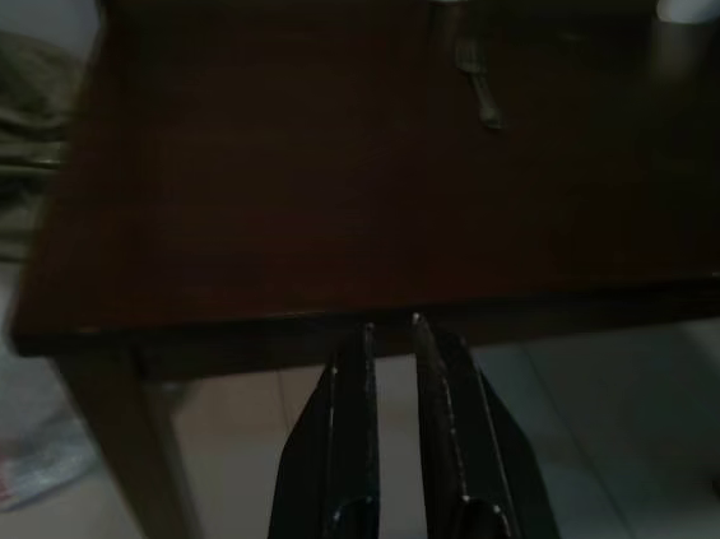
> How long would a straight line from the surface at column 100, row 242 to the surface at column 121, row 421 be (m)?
0.111 meters or so.
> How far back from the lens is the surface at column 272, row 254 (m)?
Depth: 0.303 meters.
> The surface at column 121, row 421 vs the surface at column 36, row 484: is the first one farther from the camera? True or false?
false
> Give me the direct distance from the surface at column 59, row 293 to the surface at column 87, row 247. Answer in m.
Around 0.035 meters, point to point.
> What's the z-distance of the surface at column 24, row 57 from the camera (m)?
0.955 meters from the camera.
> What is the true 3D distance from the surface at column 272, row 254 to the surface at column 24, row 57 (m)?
Around 0.948 meters, point to point.
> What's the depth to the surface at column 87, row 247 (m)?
That's 0.294 meters.
